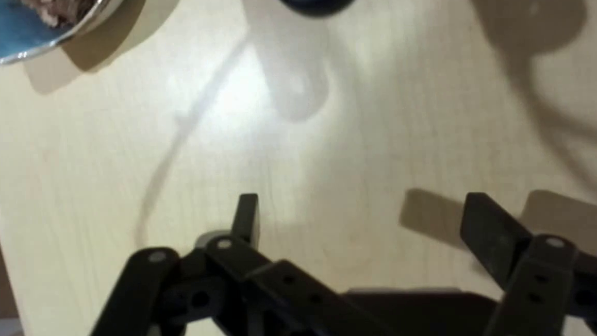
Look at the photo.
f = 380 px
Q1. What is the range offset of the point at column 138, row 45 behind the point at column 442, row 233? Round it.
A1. 0.07 meters.

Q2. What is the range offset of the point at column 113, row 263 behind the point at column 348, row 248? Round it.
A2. 0.09 meters.

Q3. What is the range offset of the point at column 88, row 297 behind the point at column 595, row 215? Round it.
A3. 0.17 meters.

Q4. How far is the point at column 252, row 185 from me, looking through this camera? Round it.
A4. 0.25 meters.

